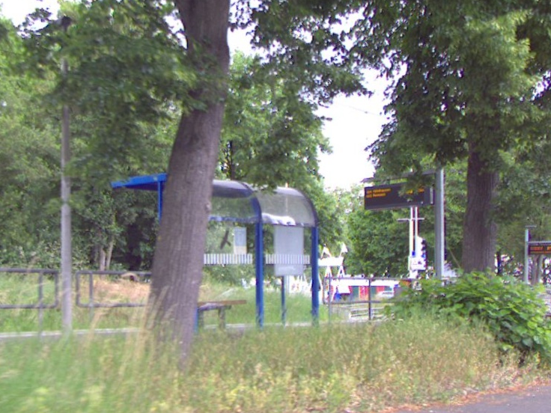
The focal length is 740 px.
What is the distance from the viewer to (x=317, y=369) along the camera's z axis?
9080 mm

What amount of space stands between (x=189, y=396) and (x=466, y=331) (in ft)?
17.2

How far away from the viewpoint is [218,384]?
7663 mm

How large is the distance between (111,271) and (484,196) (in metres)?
7.17

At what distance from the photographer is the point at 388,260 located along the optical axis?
46.8 metres

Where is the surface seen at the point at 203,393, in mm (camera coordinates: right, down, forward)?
(-639, 1599, 6526)

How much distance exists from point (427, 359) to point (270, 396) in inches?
136

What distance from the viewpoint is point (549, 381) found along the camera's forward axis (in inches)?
451

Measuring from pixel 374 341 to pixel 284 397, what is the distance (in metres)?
2.37

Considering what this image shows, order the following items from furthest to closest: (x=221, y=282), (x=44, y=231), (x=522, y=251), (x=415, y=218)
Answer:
(x=522, y=251) → (x=415, y=218) → (x=221, y=282) → (x=44, y=231)

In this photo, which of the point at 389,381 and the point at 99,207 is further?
the point at 99,207

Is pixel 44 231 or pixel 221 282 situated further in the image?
pixel 221 282

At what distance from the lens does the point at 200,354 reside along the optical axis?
7473 mm

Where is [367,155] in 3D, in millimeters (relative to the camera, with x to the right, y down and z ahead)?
(1427, -777, 12563)

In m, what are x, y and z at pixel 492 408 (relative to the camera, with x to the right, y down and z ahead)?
(2.39, 2.20, 8.71)

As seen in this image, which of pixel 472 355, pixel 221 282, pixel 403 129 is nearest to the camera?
pixel 472 355

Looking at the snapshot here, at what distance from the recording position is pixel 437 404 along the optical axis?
350 inches

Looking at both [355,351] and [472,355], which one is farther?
[472,355]

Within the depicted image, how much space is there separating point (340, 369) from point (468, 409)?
4.70 feet

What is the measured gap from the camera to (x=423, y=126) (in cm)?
1172

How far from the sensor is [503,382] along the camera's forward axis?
10817 mm

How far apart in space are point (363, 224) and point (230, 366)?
4022cm

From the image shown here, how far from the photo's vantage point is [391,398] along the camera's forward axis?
28.7ft
